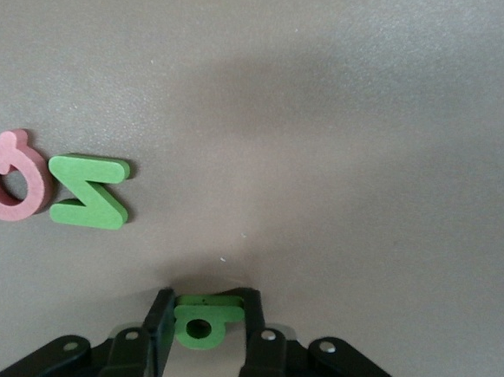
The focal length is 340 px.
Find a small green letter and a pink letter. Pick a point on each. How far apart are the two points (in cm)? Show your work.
Small green letter: at (82, 173), depth ≈ 13.8 cm
Pink letter: at (11, 155), depth ≈ 13.7 cm
Offset in the image plane ≈ 3.0 cm
Depth offset = 13.8 − 13.7 = 0.1 cm
Total distance = √(offset in the image plane² + depth offset²) = √(3.0² + 0.1²) = 3.0 cm
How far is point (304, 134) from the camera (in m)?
0.140
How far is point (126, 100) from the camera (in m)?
0.139
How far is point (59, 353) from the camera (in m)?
0.104
